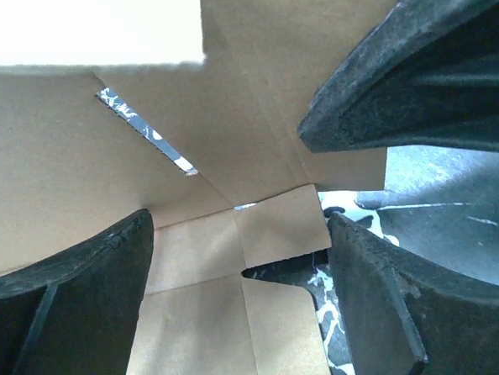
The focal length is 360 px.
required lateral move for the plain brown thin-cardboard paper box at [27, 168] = Left.
